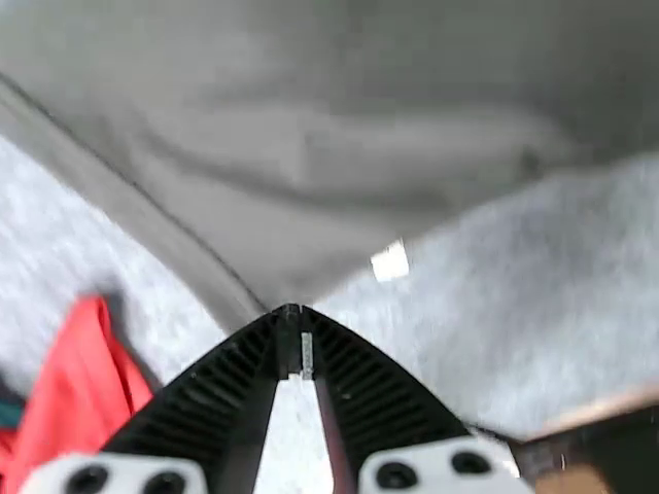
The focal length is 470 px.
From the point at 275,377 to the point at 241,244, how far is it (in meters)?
0.10

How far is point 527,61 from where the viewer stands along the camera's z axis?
16.8cm

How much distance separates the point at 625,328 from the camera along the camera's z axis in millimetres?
236

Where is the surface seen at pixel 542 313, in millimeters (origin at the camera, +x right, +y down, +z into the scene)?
(109, 35, 229)

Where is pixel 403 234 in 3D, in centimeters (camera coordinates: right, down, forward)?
(3.7, -0.3, 20.2)

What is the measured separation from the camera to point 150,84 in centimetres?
16.8

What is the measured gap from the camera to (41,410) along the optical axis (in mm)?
206

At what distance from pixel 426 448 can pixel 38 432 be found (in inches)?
7.81

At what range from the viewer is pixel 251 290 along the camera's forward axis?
215mm

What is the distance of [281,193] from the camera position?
191 millimetres

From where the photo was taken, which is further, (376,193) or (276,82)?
(376,193)

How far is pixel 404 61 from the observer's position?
0.547 ft

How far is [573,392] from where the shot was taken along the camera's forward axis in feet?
0.85

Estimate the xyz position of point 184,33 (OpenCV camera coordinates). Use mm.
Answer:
(-45, -71, 159)

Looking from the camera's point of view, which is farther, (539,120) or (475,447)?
(539,120)

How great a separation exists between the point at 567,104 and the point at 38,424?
256 millimetres

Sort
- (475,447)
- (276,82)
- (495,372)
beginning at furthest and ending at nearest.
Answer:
(495,372) > (276,82) > (475,447)

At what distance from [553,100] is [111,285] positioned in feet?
0.65

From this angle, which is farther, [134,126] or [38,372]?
[38,372]

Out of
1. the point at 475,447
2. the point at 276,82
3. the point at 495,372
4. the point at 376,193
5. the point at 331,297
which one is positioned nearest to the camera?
the point at 475,447

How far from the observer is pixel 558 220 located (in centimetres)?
20.2

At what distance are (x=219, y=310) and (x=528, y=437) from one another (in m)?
0.20

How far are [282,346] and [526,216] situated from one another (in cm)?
13.4
